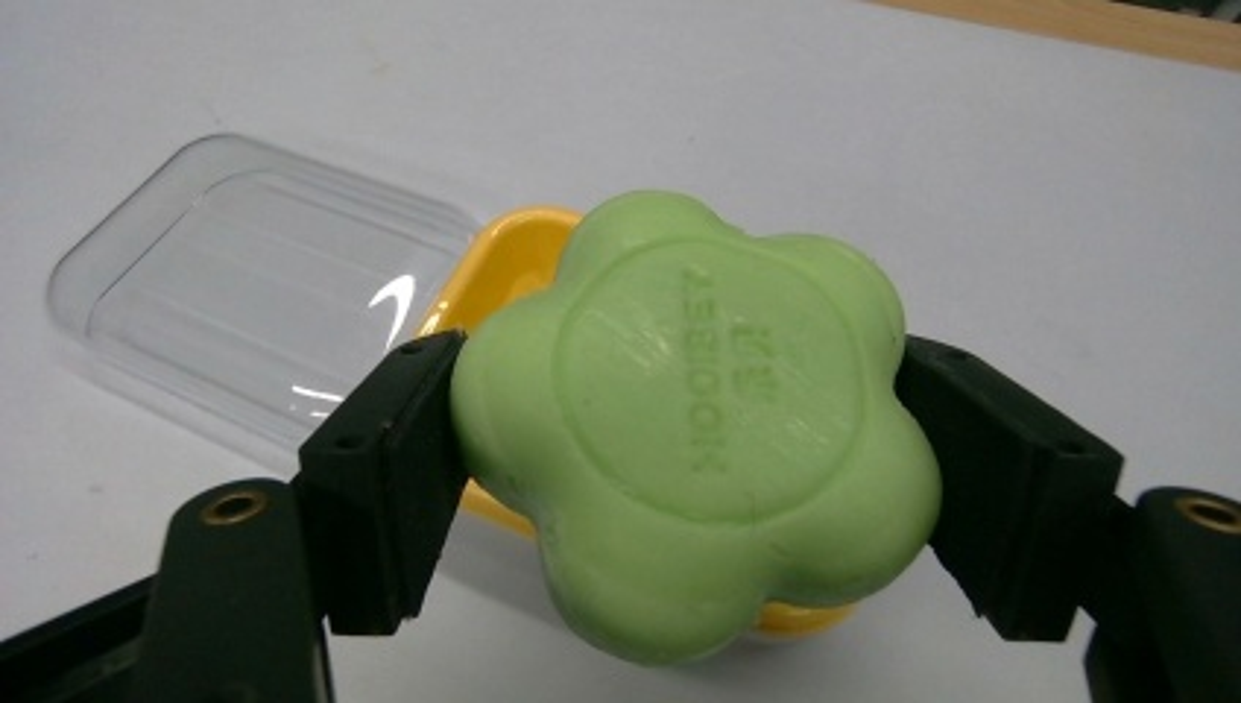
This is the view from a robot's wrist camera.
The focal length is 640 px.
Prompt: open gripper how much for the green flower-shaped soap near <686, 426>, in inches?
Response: 2.2 inches.

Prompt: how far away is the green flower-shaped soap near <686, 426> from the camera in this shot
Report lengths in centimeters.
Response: 7.1 centimeters.

